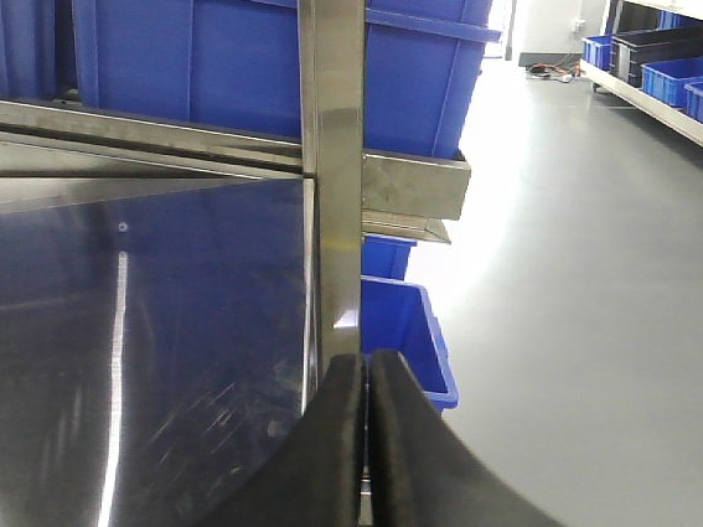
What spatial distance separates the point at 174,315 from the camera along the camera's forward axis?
409 millimetres

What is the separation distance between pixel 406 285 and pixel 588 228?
54.94 inches

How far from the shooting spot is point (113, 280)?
0.445 metres

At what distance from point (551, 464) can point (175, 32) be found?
3.635 feet

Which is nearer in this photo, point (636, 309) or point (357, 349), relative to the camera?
point (357, 349)

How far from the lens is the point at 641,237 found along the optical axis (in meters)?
2.317

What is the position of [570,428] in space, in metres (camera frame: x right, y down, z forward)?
(0.494, 0.372, 1.397)

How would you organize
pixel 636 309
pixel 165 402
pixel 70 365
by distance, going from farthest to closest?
pixel 636 309, pixel 70 365, pixel 165 402

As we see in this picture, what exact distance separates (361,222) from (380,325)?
637 millimetres

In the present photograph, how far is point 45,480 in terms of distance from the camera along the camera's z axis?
0.940ft

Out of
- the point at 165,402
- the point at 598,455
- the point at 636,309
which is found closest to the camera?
the point at 165,402

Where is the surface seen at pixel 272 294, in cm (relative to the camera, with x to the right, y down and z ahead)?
(-5.6, 2.2, 43.5)

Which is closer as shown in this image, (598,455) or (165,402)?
(165,402)

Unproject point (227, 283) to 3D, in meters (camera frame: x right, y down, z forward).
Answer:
(-0.089, 0.014, 0.447)

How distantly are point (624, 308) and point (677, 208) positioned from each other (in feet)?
3.137

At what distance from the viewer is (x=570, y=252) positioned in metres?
2.188

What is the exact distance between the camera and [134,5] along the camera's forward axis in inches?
25.62

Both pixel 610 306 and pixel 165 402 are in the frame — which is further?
pixel 610 306

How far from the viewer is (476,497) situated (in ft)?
0.235

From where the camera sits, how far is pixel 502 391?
1511 mm

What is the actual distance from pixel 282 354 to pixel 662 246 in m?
2.226

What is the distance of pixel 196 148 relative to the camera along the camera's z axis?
25.90 inches

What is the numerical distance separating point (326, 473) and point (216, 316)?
34.4 cm
